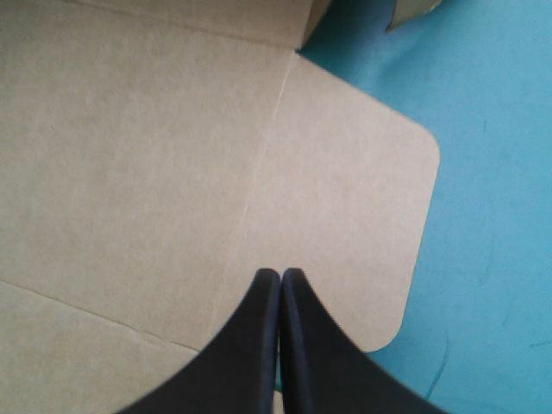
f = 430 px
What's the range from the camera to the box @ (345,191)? 24.5 centimetres
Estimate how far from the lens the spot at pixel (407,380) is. 22.3 centimetres
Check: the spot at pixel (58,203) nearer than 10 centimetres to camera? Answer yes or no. no
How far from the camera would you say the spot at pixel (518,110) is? 24.1 centimetres
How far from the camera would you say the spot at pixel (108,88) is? 27.4 centimetres
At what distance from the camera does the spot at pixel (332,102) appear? 25.5 centimetres
